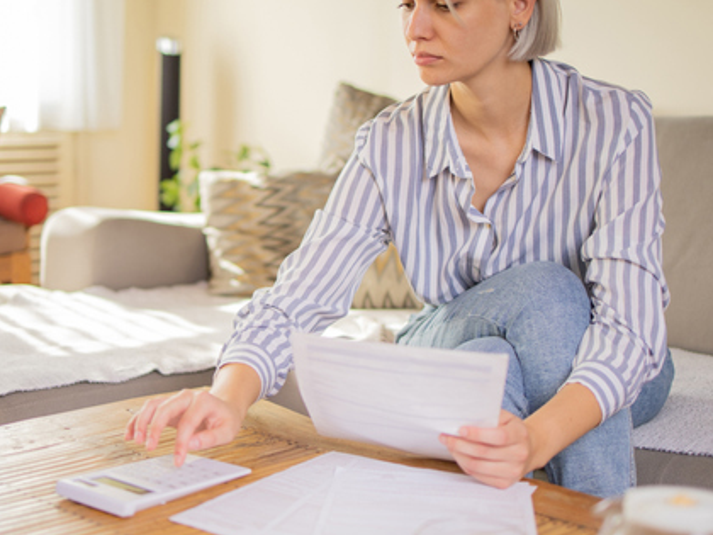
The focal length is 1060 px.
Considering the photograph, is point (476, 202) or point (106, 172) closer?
point (476, 202)

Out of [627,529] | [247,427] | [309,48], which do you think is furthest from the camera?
[309,48]

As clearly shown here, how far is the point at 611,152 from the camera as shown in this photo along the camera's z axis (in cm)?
136

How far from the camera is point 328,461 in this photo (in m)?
1.08

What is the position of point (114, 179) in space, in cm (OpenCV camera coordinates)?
(-102, -37, 440)

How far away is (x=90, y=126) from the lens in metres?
4.16

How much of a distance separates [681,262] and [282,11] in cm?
209

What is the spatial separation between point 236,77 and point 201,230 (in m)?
1.39

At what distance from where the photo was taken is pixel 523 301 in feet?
4.06

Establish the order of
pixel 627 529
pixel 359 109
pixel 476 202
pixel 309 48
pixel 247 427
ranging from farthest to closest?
pixel 309 48, pixel 359 109, pixel 476 202, pixel 247 427, pixel 627 529

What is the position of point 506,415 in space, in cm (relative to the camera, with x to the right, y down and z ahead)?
(14, 14, 100)

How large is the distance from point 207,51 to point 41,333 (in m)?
2.31

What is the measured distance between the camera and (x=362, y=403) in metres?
1.00

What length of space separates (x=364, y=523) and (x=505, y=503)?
141 mm

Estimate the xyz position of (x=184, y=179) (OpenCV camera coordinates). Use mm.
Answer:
(-674, -345, 4105)

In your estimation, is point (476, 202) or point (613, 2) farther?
point (613, 2)

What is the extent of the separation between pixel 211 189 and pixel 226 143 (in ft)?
4.66

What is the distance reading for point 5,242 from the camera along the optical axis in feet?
10.7

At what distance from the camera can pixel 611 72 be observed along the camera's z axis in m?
2.75

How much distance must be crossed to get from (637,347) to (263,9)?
291 centimetres

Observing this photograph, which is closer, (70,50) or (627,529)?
(627,529)

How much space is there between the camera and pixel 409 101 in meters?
1.53

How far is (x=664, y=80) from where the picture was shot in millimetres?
2633
